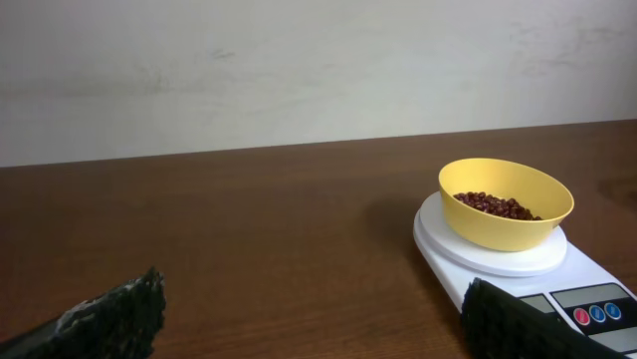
Q: Quick one: lateral offset from the jaws to the bowl at [503, 228]? Give it in inches. Tell me briefly.
A: Estimate: 6.3 inches right.
Q: From the fingertips, how far forward (along the gripper axis) is the bowl at [503, 228]? Give it in inches. Tell me briefly.
A: Roughly 6.4 inches ahead of the tips.
